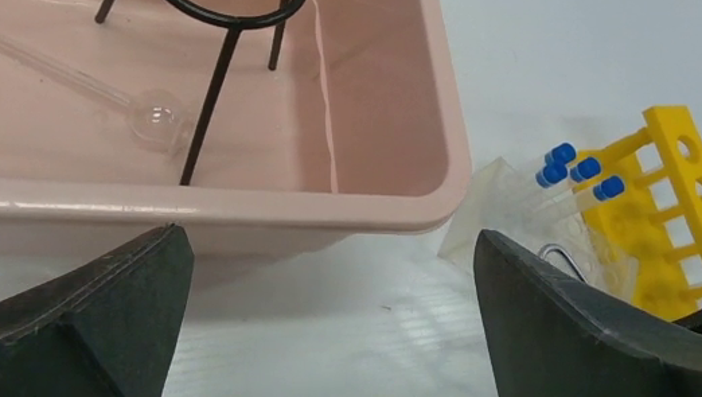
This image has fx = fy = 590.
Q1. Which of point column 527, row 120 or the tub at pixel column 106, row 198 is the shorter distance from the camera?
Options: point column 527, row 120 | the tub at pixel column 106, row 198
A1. the tub at pixel column 106, row 198

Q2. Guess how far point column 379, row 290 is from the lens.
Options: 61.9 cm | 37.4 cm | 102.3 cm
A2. 37.4 cm

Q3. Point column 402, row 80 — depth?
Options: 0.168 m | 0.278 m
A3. 0.278 m

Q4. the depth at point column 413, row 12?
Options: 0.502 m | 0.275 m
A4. 0.275 m

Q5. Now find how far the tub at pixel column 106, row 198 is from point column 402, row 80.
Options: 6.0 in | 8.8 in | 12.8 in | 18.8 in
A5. 6.0 in

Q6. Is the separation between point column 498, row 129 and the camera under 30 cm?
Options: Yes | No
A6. No

